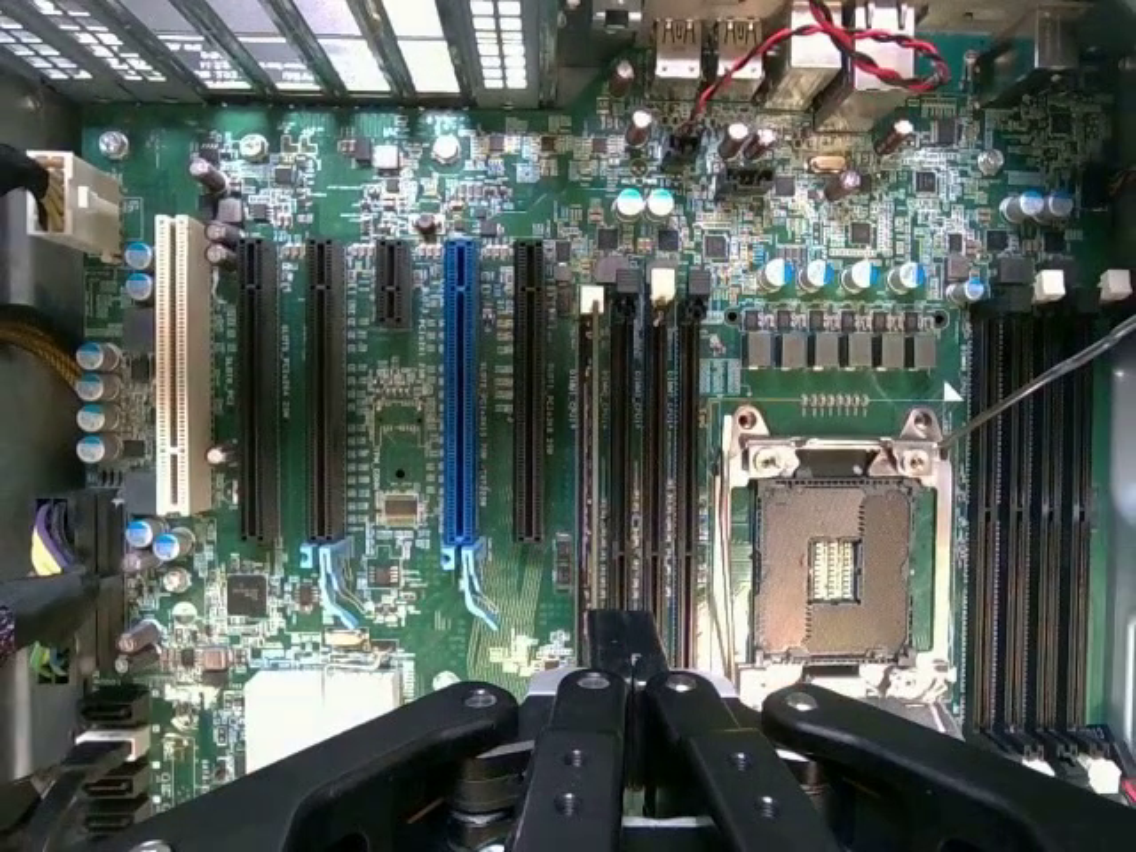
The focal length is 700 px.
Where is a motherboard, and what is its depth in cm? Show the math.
Position in the image: (464, 380)
Edges: (89, 461), (1040, 368)
Size in the image = √((1040 - 89)² + (461 - 368)²) = 956 px
Real size ≈ 29.4 cm
Distance = focal length × real size / size in the image = 700 × 29.4 / 956 = 21.5 cm
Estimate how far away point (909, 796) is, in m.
0.088
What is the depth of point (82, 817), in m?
0.207
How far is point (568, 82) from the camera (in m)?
0.216
